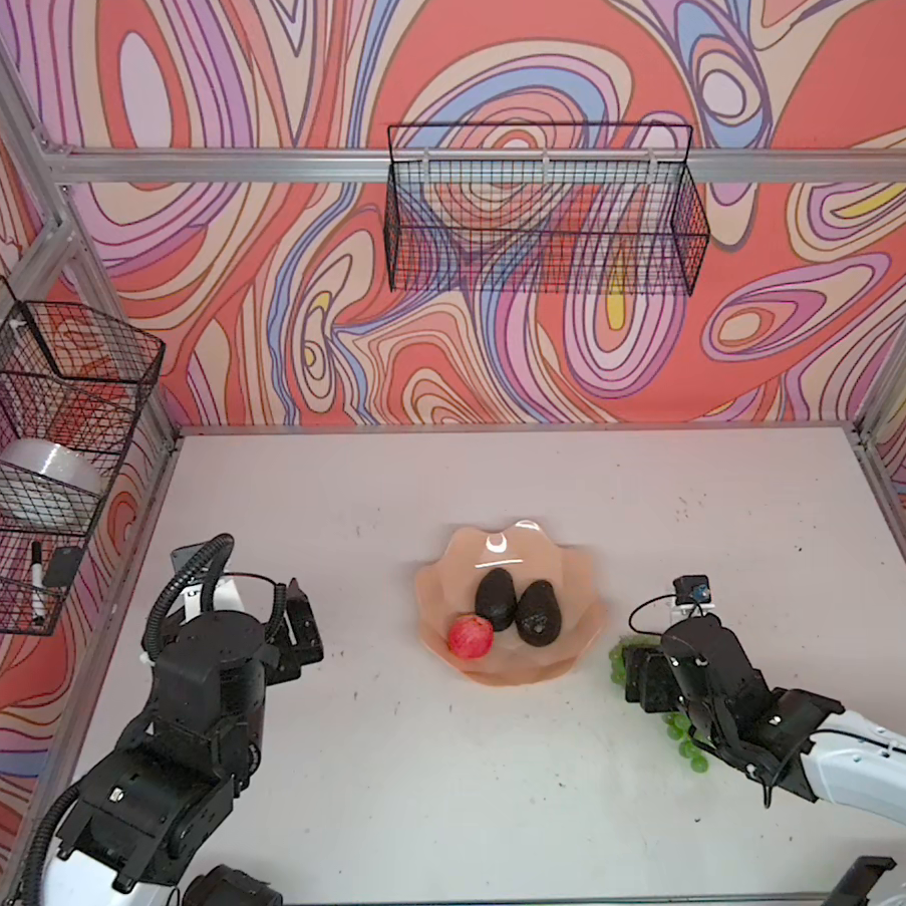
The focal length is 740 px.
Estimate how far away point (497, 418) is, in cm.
127.6
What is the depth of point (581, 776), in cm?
87.1
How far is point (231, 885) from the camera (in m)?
0.67
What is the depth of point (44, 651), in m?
0.91
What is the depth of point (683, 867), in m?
0.80
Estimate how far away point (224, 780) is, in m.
0.50
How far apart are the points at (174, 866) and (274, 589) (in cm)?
20.1
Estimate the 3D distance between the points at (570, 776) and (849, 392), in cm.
82.0
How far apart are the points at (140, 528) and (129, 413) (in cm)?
41.2
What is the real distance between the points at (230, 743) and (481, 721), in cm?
43.1
